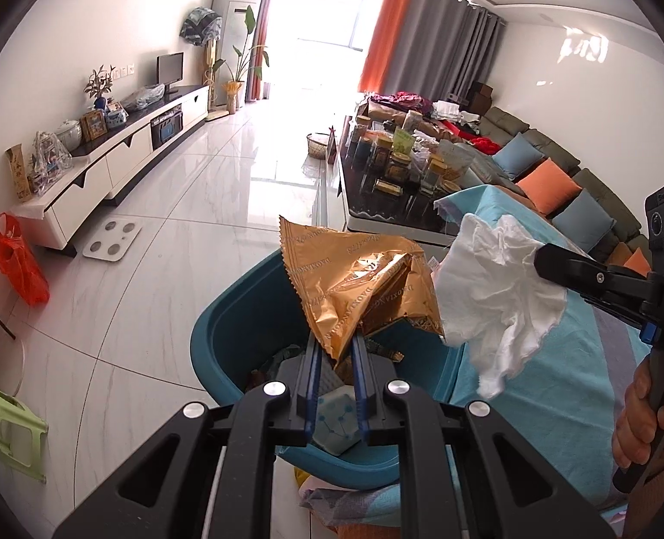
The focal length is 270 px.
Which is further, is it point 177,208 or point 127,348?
point 177,208

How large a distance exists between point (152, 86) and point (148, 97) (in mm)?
217

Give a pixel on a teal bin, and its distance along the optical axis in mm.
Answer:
(228, 336), 228 mm

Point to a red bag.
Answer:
(19, 272)

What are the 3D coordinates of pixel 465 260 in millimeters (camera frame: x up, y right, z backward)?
(6, 90, -163)

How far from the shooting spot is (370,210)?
0.859m

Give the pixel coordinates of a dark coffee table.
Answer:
[380, 210]

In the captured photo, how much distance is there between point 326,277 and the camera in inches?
5.70

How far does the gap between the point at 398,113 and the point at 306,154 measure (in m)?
0.888

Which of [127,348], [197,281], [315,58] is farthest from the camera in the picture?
[315,58]

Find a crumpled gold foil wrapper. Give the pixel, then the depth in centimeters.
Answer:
(358, 285), 13.1 centimeters

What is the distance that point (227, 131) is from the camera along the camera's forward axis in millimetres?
2129

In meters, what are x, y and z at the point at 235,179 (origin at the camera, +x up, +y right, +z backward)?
(0.583, -0.627, -1.575)

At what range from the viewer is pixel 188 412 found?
6.2 cm

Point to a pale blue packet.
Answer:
(334, 420)

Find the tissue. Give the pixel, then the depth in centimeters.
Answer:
[500,302], 14.8 centimeters

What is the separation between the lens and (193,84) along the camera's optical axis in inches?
80.84

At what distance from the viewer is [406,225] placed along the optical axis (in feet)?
2.768

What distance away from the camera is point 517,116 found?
2.122 m

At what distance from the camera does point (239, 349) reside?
0.254 metres

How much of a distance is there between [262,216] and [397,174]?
737 mm

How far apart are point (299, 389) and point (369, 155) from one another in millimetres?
1182

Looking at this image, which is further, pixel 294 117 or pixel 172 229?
pixel 294 117
